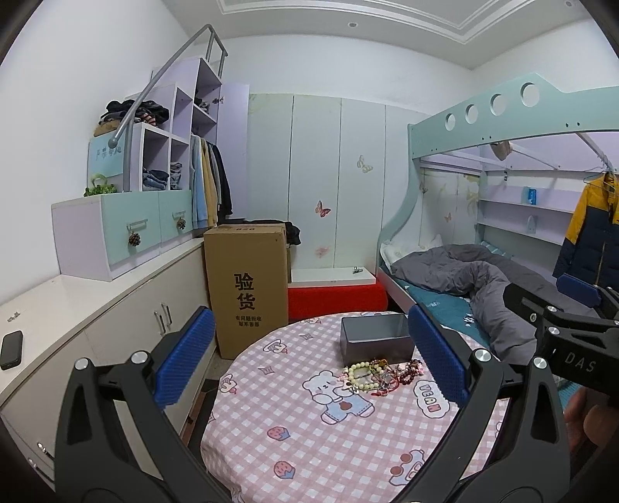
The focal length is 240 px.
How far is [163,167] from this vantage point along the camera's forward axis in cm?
98.4

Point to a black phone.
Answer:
(11,350)

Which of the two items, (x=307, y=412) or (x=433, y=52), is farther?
(x=433, y=52)

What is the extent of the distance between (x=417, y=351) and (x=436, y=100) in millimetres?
2332

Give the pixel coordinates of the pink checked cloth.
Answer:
(309, 444)

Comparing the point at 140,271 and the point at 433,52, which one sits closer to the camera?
the point at 140,271

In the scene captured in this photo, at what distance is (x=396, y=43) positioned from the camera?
1.67 meters

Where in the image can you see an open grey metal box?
(376,337)

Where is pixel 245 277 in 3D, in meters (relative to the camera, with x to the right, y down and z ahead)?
(-0.353, 0.208, 1.246)

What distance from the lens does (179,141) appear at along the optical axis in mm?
1076

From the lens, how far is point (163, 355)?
6.7 cm

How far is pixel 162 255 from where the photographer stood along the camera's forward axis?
927 millimetres

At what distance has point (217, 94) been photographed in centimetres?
157.5

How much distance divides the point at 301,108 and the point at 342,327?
5.909 feet

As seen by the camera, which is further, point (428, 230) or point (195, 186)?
point (428, 230)

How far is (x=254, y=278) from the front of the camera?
4.109ft

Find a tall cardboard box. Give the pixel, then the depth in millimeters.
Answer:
(247, 286), 1258 millimeters

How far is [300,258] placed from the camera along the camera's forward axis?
6.532ft

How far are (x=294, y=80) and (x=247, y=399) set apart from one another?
2118 mm

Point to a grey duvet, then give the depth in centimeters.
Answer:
[476,279], 114.6 centimeters

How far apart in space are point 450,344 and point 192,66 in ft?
5.70

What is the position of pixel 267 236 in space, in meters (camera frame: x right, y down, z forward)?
(-0.225, -0.012, 1.204)
